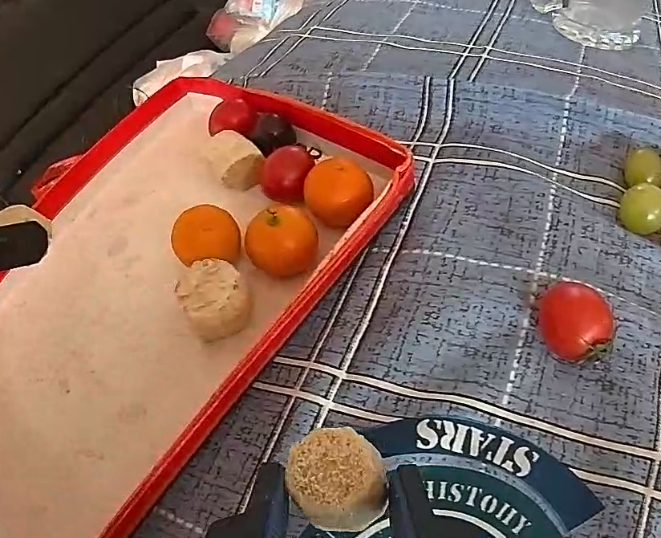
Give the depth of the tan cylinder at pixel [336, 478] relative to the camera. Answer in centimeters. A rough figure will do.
Around 11 cm.
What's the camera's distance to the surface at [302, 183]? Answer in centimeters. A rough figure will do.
About 26 cm.
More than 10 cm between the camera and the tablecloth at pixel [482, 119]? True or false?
true
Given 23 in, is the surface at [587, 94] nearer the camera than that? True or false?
true
